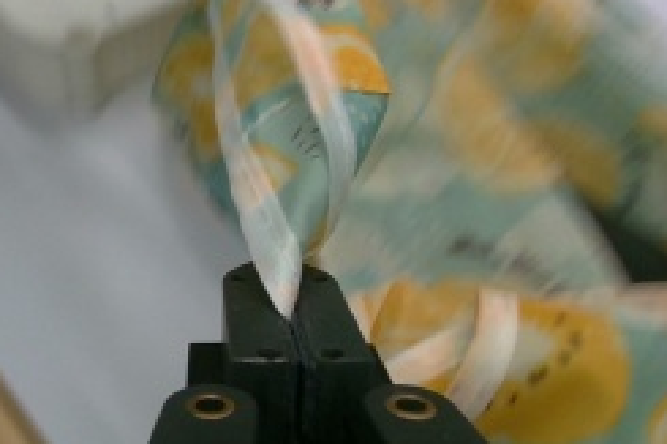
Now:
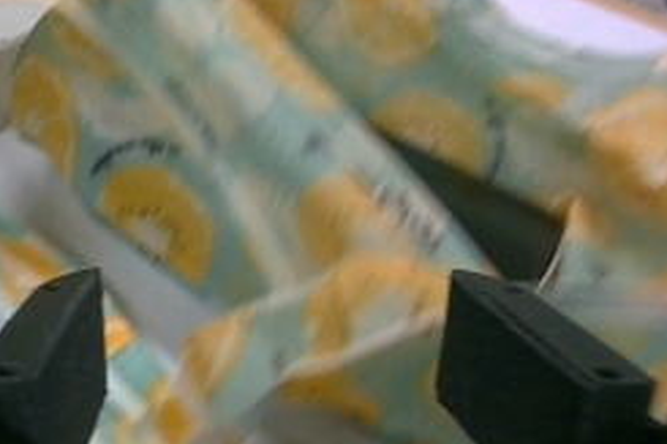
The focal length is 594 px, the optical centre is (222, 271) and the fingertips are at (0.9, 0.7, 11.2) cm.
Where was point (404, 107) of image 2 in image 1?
[539, 130]
